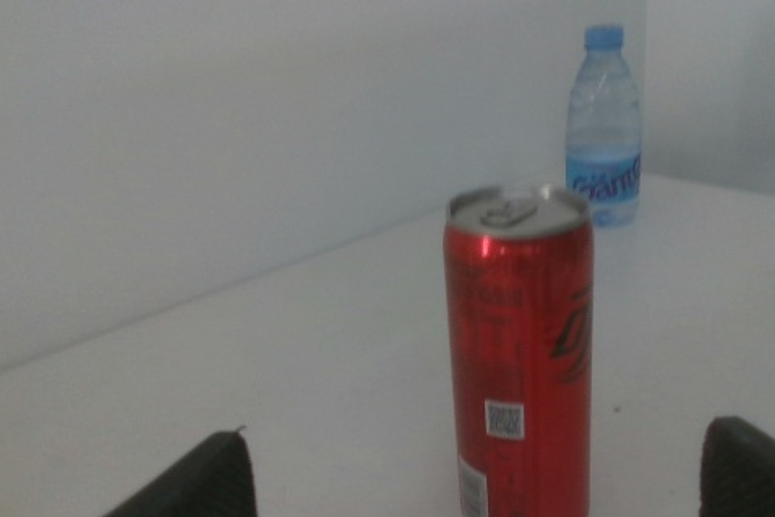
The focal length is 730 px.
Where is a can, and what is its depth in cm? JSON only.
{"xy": [518, 232], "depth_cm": 24.3}
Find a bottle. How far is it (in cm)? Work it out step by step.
Pixel: (603, 120)
Endpoints: (568, 125), (639, 125)
Size in the image = 639 - 568 = 71 px
True size ≈ 6.0 cm
Distance = focal length × true size / size in the image = 730 × 6.0 / 71 = 61.7 cm
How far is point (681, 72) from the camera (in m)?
0.86
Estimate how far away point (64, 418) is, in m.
0.45
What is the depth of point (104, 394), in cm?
47.1
